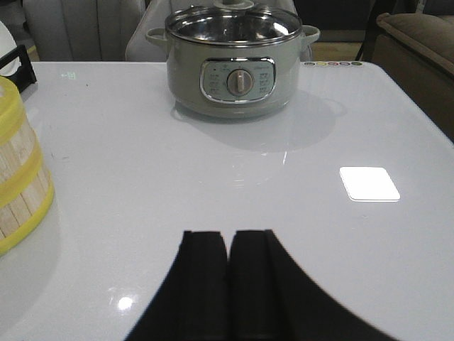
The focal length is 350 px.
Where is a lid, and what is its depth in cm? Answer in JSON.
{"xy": [281, 23], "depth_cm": 63.1}
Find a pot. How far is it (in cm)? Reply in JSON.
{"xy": [234, 57], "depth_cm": 53.2}
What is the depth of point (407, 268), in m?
0.373
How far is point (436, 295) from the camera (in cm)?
34.8
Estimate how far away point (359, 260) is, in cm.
38.0
